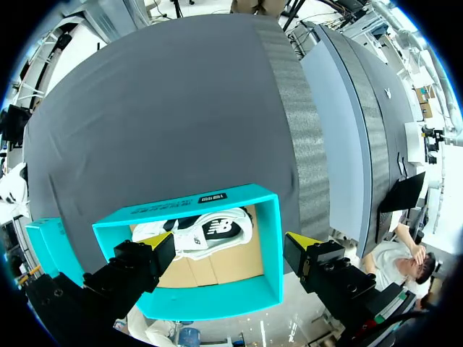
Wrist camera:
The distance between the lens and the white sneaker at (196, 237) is 0.273 meters.
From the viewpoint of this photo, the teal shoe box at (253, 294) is 0.324 meters away.
